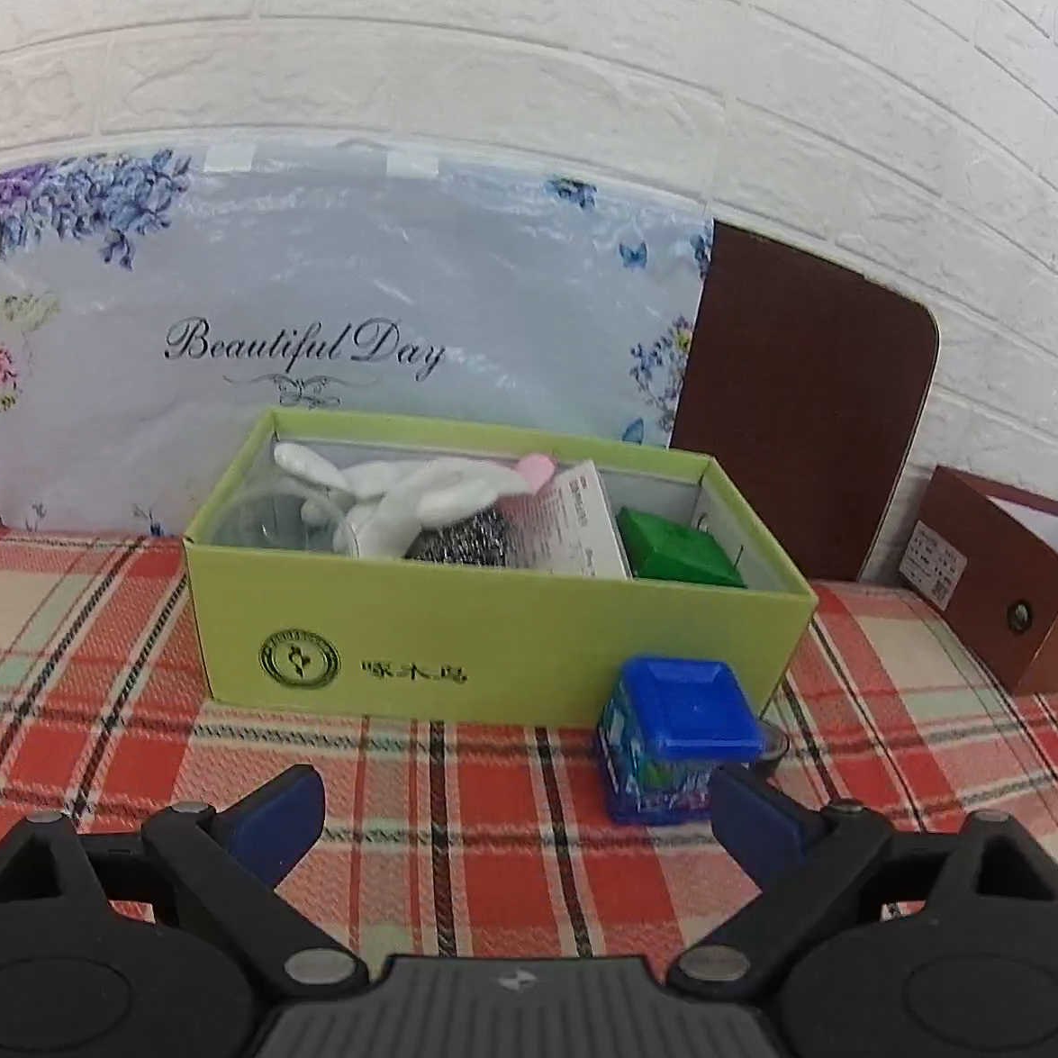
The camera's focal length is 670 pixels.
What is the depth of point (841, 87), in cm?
31.4
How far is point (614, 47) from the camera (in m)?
0.298
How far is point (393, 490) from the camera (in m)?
0.308
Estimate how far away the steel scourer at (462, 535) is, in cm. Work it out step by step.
Real size ≈ 3.9 cm
Edges: (420, 534), (507, 538)
Size in the image = √((507 - 420)² + (538 - 534)²) = 87 px
Depth = focal length · real size / size in the image = 670 · 3.9 / 87 = 30.0 cm
